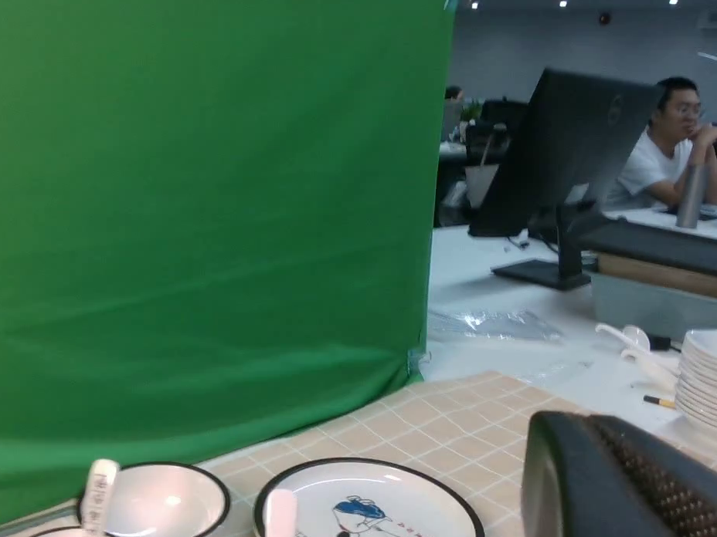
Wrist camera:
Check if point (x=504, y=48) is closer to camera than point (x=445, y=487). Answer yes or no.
no
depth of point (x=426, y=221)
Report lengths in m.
0.824 m
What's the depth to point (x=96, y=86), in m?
0.504 m
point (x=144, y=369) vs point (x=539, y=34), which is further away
point (x=539, y=34)
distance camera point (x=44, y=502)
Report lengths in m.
0.569 m
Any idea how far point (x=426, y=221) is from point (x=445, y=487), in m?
0.319 m
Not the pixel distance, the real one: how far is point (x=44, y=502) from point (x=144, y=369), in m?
0.134 m
